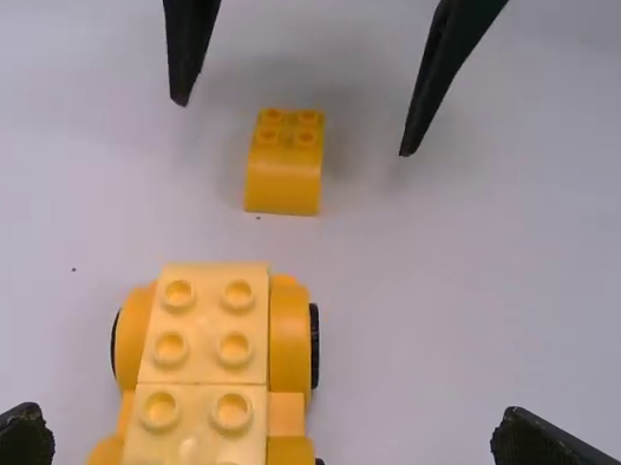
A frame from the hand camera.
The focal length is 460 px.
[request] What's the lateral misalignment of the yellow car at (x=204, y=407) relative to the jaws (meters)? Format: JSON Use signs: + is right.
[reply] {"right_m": -0.015}
